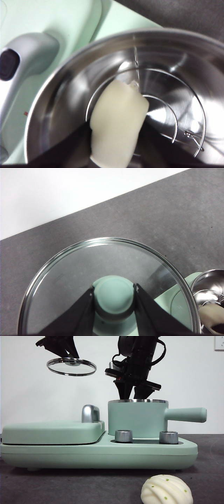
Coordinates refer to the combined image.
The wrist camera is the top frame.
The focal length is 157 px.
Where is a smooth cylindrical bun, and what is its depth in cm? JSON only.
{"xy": [117, 127], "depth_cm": 9.2}
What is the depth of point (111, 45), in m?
0.10
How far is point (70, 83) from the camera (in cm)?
11.7
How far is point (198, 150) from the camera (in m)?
0.14
